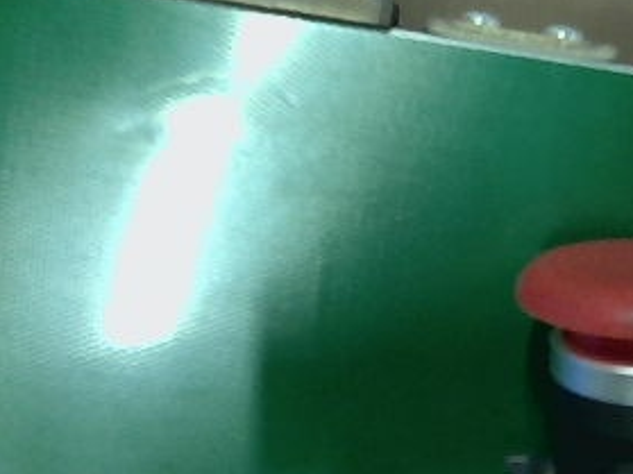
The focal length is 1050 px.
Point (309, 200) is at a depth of 18cm.
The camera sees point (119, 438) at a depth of 20cm.
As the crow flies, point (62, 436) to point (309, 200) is 6cm.
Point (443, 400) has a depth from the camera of 19cm.
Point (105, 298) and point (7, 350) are 2cm apart.
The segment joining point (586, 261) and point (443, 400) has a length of 4cm.
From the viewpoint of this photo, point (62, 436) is 20cm away.
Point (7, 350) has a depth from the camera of 20cm.
